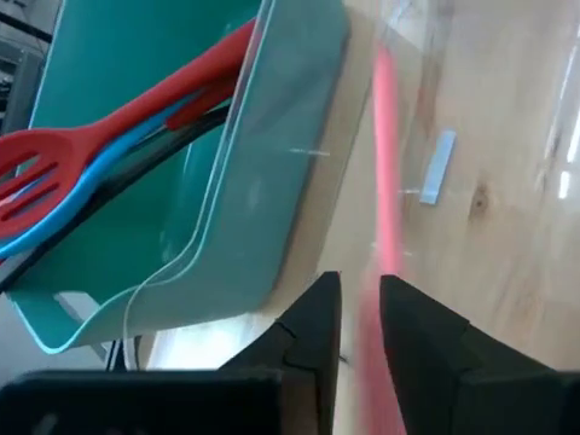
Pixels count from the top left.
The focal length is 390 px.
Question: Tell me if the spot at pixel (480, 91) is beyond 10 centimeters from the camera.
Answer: yes

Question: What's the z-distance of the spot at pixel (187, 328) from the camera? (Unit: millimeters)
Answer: About 329 millimeters.

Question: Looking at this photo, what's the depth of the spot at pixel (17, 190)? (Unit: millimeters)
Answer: That's 257 millimeters.

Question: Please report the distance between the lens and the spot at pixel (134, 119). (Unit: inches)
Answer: 10.1 inches or so.

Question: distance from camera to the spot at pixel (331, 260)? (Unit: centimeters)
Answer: About 24.2 centimeters from the camera.

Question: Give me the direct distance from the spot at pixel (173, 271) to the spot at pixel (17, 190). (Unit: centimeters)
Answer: Looks like 13.3 centimeters.

